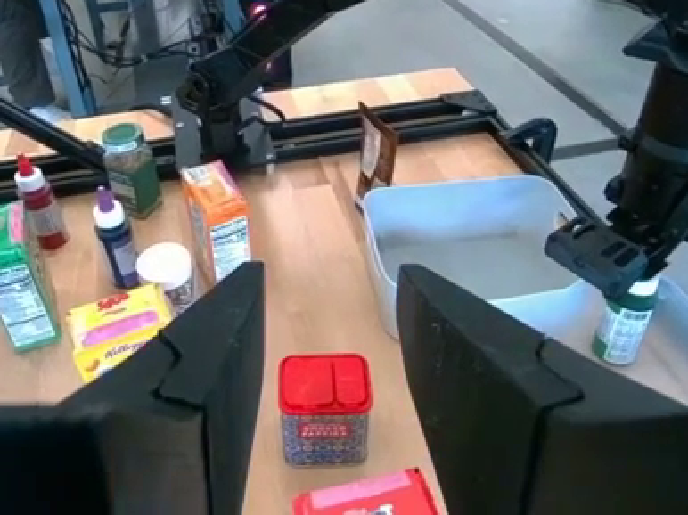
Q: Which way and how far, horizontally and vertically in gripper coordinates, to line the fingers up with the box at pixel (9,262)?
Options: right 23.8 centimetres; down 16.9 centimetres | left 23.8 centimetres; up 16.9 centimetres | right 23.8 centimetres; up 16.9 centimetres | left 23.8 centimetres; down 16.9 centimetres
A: left 23.8 centimetres; down 16.9 centimetres
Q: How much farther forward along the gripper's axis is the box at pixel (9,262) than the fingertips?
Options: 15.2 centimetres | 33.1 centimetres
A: 33.1 centimetres
